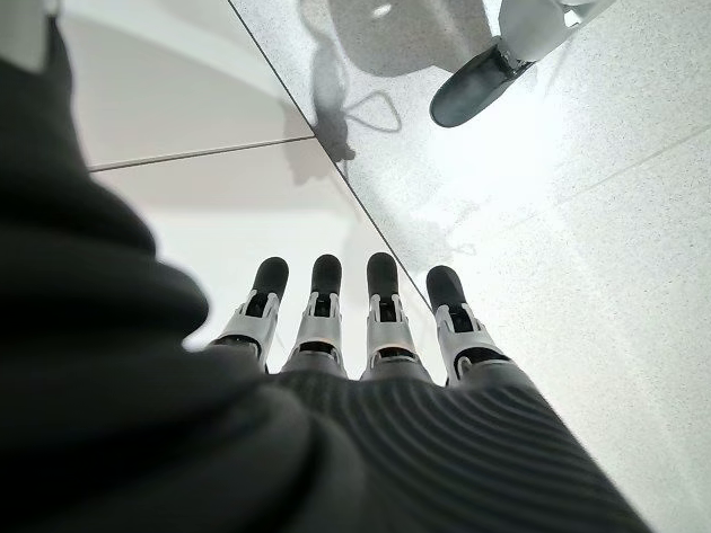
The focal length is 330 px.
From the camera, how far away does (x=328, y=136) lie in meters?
0.553

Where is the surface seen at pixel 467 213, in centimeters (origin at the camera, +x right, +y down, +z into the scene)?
(18.0, -8.6, 56.3)

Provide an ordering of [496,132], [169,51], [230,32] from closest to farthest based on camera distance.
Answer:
[169,51], [230,32], [496,132]

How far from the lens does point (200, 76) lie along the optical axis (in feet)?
0.960

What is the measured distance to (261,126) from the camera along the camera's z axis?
34.9 centimetres

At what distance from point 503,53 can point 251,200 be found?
0.354 meters

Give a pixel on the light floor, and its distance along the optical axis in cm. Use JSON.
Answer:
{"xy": [580, 221], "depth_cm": 54.2}

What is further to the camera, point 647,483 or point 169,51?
point 647,483

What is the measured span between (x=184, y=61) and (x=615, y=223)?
0.606m

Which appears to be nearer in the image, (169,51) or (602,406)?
(169,51)

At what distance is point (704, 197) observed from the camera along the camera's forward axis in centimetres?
49.9

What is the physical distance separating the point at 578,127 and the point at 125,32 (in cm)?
55.0

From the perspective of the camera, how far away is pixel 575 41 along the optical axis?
464 millimetres

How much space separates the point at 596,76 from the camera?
47.3 centimetres

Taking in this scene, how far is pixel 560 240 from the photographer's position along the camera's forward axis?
55.7cm

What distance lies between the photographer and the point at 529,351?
0.624 m

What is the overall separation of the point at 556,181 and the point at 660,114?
0.143 m

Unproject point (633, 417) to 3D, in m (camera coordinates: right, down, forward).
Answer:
(0.495, 0.270, 0.632)
